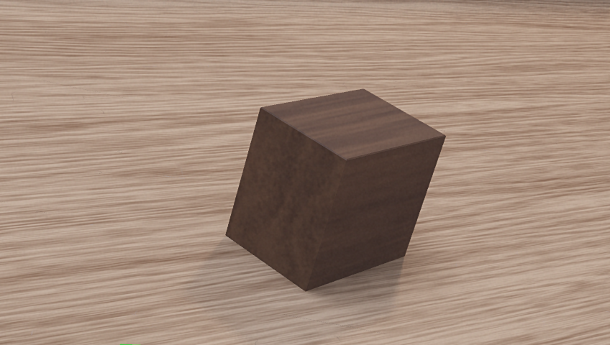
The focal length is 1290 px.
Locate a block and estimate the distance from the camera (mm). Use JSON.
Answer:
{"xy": [332, 185], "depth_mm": 568}

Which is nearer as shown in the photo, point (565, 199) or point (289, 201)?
point (289, 201)

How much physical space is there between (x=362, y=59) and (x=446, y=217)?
0.227 metres

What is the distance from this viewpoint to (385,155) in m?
0.584

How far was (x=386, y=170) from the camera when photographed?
1.940 ft

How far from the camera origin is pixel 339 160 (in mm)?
563

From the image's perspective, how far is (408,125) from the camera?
2.023ft

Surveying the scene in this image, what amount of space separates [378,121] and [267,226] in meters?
0.073

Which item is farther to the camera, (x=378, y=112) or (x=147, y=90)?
(x=147, y=90)

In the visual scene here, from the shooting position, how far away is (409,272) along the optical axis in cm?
63.3

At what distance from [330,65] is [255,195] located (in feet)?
0.948

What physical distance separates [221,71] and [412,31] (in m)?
0.230

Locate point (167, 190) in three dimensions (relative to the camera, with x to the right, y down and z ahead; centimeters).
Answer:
(-6.9, 0.9, 64.3)

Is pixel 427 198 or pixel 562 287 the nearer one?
pixel 562 287

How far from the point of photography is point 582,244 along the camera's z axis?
71.9cm

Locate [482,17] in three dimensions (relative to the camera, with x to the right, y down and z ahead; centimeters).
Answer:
(14.8, -13.0, 107.8)

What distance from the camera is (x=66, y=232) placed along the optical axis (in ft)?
1.903

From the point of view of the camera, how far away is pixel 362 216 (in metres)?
0.595
